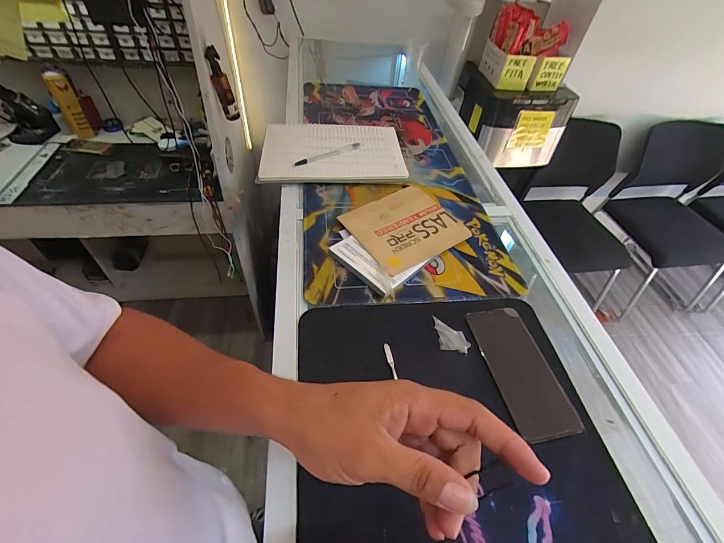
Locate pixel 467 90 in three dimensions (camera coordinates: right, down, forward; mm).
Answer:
(357, -614, 1152)

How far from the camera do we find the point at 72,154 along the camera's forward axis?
1.134 metres

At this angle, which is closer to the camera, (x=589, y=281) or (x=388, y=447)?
(x=388, y=447)

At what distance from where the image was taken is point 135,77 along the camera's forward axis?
1160 mm

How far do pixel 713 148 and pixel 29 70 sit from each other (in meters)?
2.825

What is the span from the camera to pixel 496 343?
402mm

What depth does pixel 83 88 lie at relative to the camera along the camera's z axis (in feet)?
3.838

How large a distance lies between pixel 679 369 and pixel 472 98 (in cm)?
162.4

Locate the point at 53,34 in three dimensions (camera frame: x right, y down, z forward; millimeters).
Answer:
(-927, -712, 1018)

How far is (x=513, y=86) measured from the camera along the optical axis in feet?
3.425

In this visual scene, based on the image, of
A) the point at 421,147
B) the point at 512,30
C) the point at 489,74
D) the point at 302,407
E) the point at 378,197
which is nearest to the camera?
the point at 302,407

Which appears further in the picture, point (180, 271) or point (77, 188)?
point (180, 271)

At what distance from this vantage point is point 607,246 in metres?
1.427

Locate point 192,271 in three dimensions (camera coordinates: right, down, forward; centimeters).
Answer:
(-81.9, 0.1, 163.5)

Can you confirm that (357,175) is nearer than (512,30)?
Yes

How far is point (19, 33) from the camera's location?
0.849 meters

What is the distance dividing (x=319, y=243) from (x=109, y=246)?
1.579 meters

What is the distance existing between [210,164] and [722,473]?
2.253 m

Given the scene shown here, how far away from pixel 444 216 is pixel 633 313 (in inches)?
69.73

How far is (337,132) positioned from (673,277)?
2018mm

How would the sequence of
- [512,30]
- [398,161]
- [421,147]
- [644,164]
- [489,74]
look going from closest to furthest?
[398,161]
[421,147]
[512,30]
[489,74]
[644,164]

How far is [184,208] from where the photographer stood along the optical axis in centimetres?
99.7

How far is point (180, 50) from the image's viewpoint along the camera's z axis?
108.2cm
